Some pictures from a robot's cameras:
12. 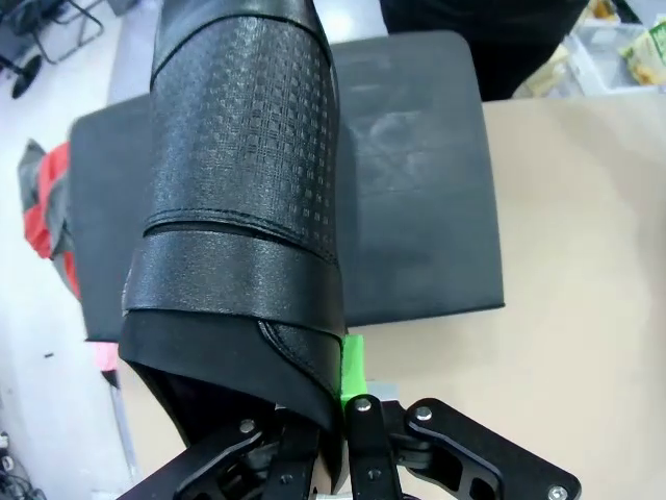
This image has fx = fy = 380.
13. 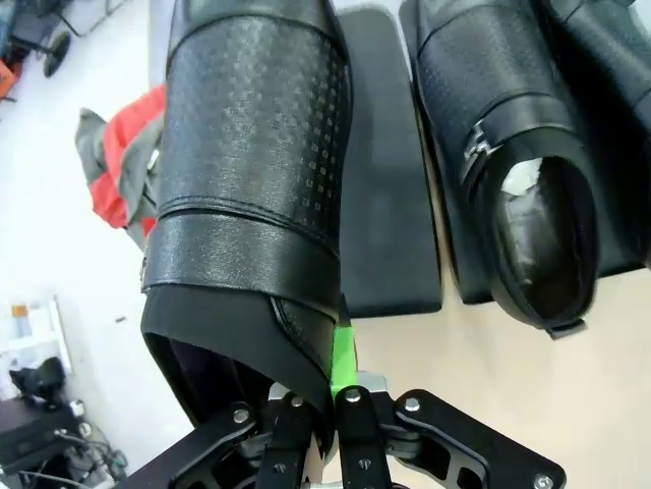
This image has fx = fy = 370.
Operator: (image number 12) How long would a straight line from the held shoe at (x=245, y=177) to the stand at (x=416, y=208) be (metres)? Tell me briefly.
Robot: Best guess: 0.231 m.
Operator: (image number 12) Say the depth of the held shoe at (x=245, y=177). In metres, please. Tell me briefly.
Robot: The camera is 0.100 m from the held shoe at (x=245, y=177).
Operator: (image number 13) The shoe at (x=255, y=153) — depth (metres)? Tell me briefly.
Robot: Depth: 0.103 m.
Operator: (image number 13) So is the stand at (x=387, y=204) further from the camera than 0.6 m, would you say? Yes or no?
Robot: No.
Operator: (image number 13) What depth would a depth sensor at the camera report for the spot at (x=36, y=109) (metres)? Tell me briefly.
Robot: Looks like 1.940 m.
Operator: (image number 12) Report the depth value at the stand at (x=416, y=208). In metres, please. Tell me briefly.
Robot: 0.310 m from the camera.
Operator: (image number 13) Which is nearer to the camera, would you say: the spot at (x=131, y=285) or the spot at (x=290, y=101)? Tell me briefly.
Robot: The spot at (x=290, y=101).
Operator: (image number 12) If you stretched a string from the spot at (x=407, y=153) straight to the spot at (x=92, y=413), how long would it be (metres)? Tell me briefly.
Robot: My estimate is 1.819 m.
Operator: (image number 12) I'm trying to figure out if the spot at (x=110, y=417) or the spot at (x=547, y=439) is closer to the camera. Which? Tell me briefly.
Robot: The spot at (x=547, y=439), it seems.
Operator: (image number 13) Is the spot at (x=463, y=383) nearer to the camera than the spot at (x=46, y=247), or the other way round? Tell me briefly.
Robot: The closer one is the spot at (x=463, y=383).
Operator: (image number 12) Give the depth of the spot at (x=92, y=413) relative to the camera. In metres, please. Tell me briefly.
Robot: 1.405 m or so.
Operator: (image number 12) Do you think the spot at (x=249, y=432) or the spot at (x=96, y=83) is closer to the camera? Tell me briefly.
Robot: The spot at (x=249, y=432) is nearer.
